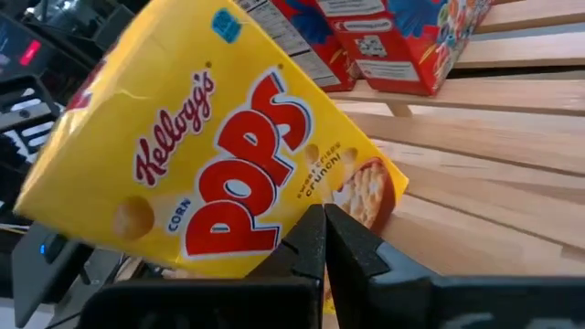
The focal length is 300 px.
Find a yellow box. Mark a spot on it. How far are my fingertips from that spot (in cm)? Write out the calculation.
Where the fingertips would meet: at (325, 215), depth: about 10.9 cm
Yellow box: at (210, 156), depth: about 8.3 cm
Ahead = object depth - fingertip depth = 8.3 - 10.9 = -2.6 cm
Right of the fingertips: about -3.4 cm
Down from the fingertips: about -2.1 cm
Straight-line distance = sqrt(ahead^2 + right^2 + down^2) = sqrt((-2.6)^2 + (-3.4)^2 + (-2.1)^2) = 4.8 cm
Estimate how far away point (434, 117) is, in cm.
15.2
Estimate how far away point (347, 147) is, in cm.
11.0
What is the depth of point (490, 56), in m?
0.147
